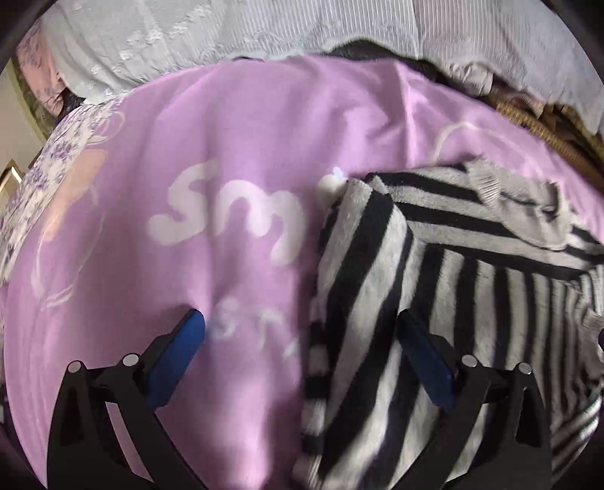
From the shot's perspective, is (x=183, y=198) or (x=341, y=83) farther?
(x=341, y=83)

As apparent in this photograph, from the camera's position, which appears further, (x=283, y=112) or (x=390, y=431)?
(x=283, y=112)

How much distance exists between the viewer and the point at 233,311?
12.2 centimetres

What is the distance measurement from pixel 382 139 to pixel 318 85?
119 mm

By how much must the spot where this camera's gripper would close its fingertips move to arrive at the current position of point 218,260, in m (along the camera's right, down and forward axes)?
(-0.052, -0.027, 0.007)

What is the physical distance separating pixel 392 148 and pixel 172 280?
0.697 feet

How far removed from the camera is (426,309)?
0.128 m

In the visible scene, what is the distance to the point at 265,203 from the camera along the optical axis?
163 mm

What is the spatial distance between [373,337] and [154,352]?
4.01 inches

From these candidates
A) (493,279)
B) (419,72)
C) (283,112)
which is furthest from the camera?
(419,72)

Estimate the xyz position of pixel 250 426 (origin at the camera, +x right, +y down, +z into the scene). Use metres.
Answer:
(-0.027, 0.094, 0.093)

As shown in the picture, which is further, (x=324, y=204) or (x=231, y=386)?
(x=324, y=204)

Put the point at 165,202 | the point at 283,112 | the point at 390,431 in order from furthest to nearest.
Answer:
the point at 283,112 > the point at 165,202 > the point at 390,431

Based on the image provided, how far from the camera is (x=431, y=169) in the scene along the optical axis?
17.8 cm

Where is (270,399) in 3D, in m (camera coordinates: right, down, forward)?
(-0.017, 0.079, 0.102)

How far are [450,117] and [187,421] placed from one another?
0.378m

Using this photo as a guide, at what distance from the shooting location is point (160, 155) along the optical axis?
192 mm

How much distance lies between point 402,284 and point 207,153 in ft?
0.641

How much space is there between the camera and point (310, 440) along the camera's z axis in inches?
3.57

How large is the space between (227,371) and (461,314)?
0.484 ft

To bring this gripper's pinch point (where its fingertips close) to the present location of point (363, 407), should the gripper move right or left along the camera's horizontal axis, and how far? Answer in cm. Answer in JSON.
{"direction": "right", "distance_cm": 3.1}

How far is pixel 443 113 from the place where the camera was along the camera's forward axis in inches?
8.32

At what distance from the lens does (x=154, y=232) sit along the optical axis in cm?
15.7

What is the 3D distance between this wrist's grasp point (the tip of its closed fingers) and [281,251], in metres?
0.036

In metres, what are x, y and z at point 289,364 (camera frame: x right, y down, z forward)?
(-0.007, 0.061, 0.111)

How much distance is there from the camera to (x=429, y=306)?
128mm

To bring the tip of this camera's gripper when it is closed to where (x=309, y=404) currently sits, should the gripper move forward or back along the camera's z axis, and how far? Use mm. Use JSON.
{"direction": "back", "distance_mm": 30}
